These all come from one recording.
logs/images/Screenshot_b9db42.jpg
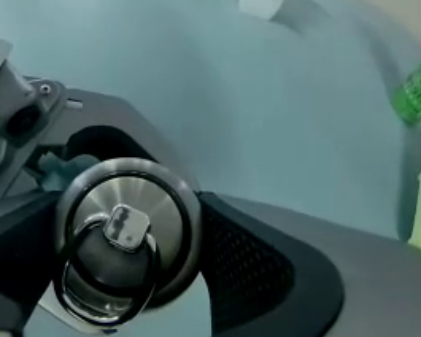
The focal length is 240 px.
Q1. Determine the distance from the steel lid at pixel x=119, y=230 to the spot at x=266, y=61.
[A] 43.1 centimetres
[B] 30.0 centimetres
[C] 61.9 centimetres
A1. [B]

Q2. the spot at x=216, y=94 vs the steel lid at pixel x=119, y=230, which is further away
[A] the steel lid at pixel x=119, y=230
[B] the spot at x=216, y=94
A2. [B]

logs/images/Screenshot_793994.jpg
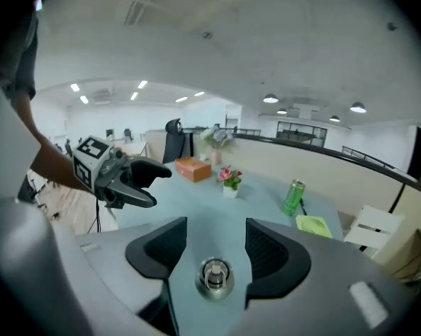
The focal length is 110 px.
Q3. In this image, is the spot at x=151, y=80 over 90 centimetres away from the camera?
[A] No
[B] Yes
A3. [B]

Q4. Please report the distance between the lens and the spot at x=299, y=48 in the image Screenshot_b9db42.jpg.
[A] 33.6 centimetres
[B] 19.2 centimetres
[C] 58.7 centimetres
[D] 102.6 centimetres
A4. [A]

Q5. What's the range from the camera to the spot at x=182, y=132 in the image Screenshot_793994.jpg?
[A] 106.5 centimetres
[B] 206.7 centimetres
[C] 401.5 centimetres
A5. [A]

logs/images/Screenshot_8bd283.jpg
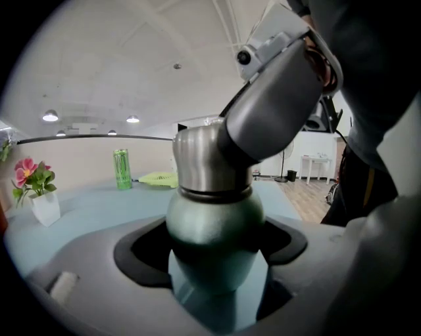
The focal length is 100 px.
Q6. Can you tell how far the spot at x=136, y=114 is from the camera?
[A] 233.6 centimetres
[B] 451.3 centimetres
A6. [B]

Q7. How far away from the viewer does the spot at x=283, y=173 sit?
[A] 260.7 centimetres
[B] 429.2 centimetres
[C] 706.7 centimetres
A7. [A]

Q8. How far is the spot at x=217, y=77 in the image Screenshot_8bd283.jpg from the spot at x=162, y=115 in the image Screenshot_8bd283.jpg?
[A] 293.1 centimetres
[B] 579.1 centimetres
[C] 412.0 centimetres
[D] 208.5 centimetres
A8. [A]

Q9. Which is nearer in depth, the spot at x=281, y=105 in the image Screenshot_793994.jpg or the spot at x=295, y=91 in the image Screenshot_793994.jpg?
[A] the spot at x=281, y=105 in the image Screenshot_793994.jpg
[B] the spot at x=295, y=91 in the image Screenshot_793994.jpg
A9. [B]

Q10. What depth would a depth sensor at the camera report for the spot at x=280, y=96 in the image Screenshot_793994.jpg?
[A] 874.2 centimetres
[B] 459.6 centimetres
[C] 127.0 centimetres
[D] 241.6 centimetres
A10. [B]

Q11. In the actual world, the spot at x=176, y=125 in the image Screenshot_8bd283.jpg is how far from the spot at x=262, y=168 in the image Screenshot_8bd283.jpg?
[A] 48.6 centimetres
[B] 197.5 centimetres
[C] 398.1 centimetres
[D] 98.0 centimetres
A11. [C]

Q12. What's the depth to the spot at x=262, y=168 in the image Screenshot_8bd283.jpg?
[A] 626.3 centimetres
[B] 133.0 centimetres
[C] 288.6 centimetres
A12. [C]

